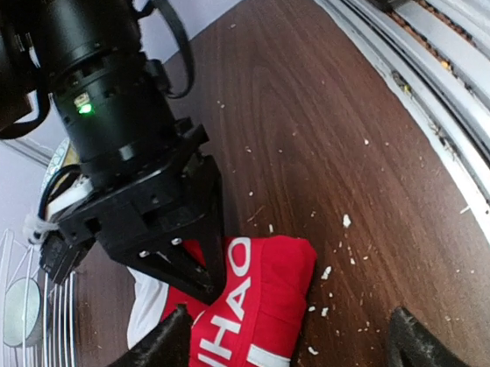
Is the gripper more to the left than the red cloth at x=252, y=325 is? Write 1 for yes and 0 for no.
0

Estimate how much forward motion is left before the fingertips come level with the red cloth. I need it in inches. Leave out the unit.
1.1

